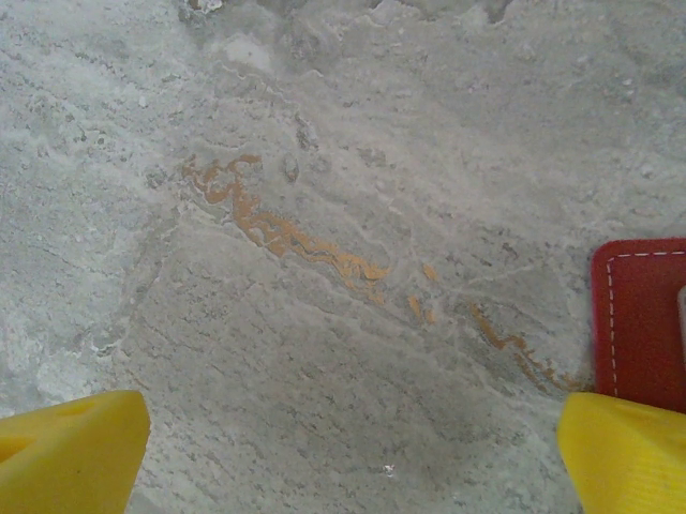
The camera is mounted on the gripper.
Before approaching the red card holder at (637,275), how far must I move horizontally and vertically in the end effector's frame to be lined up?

right: 6.0 cm, up: 3.0 cm

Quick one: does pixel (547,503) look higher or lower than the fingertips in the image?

lower

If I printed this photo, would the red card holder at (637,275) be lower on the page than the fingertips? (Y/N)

N

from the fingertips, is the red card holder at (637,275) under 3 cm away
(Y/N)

N

